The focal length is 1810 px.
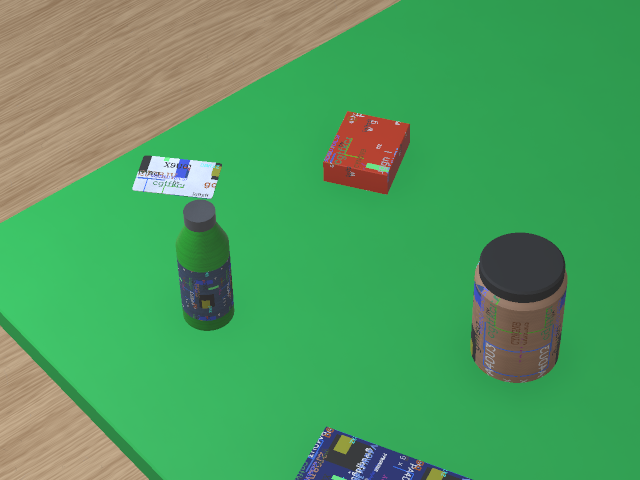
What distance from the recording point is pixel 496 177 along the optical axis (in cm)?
190.1

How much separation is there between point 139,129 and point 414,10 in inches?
43.01

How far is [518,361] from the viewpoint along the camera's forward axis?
5.503 ft

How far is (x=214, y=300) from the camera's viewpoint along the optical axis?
173.1cm

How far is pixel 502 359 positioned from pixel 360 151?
319mm

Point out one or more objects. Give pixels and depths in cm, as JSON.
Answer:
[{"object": "card", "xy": [177, 177], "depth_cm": 190.9}, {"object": "jar", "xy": [518, 307], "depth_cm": 162.7}]

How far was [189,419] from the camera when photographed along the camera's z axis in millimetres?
1684

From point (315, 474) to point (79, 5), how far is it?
1.885 metres

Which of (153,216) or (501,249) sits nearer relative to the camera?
(501,249)

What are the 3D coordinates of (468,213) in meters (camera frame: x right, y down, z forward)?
(0.153, -0.027, 1.865)

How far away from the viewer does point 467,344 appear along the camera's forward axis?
1.742 metres

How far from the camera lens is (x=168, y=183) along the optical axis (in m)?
1.903

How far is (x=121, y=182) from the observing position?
6.255 feet

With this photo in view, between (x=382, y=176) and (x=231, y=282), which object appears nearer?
(x=231, y=282)

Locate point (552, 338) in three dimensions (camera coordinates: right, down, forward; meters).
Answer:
(0.215, 0.091, 1.673)

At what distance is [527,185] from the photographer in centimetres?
189.2

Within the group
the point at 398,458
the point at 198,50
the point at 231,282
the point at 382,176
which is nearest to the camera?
the point at 398,458

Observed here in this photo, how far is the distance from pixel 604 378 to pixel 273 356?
315mm
